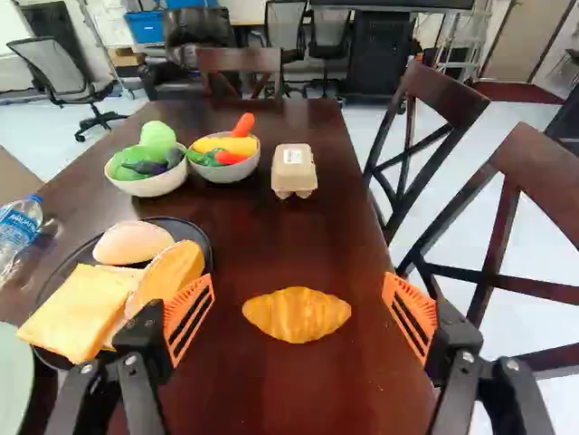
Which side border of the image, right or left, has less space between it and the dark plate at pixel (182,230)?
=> Left
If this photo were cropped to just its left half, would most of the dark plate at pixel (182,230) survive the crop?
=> Yes
